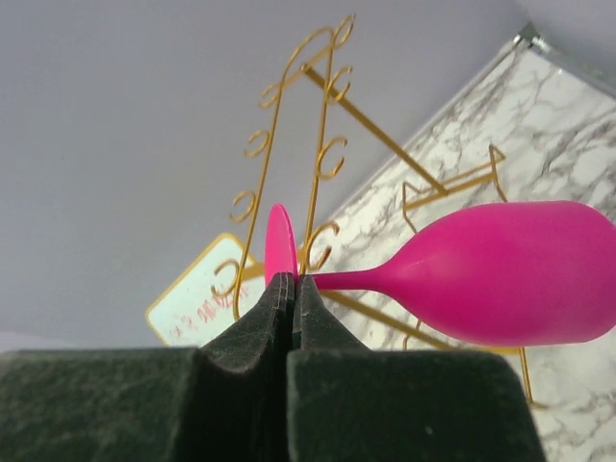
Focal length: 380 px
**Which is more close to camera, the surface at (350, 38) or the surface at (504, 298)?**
The surface at (504, 298)

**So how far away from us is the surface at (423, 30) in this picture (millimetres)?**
605 mm

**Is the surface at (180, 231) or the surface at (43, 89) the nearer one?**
The surface at (43, 89)

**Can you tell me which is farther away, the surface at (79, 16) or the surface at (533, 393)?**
The surface at (79, 16)

